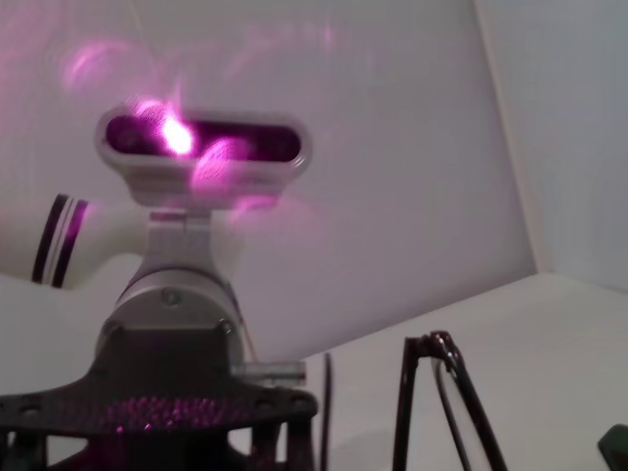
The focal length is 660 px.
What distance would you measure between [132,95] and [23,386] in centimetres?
32.3

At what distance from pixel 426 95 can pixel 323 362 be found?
1.078ft

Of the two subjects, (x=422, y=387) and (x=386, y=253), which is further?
(x=386, y=253)

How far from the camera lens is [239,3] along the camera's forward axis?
2.276ft

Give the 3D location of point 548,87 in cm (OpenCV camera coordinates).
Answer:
(24.8, -15.7, 70.0)

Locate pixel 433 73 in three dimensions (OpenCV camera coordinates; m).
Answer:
(0.139, -0.188, 0.763)

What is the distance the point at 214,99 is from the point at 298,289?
0.229 metres

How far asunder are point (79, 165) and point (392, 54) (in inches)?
14.12

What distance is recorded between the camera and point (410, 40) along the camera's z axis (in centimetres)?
75.0

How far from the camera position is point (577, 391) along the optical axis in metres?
0.529

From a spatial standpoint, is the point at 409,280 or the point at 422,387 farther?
the point at 409,280

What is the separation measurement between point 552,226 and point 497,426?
337 millimetres

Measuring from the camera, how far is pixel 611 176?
0.653 m

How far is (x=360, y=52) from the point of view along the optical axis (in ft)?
2.411

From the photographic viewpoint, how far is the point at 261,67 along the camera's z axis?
705 mm

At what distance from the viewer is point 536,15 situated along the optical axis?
0.680 meters

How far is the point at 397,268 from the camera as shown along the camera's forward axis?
78.0 centimetres

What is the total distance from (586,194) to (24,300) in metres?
0.593

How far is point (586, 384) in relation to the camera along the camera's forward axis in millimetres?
534

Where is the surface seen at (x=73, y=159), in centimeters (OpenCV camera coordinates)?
(-24.1, -7.7, 67.0)
